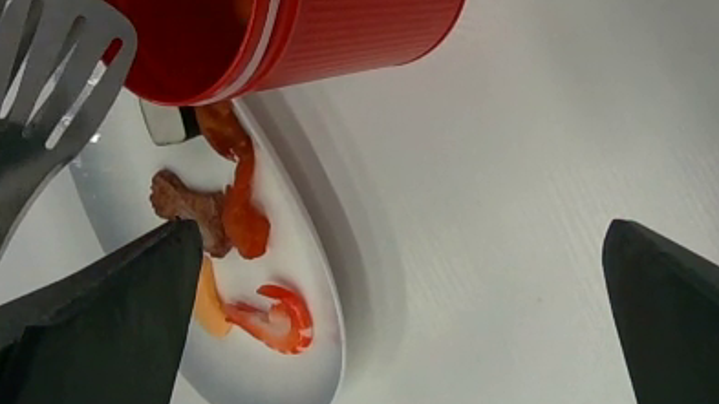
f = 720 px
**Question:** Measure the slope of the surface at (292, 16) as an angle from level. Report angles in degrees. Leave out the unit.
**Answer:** 87

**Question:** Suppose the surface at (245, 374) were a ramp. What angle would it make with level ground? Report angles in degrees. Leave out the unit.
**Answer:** 25

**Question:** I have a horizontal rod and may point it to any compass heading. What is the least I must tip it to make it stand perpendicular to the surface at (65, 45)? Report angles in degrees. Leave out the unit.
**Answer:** 8

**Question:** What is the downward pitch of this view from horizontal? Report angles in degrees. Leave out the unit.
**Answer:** 50

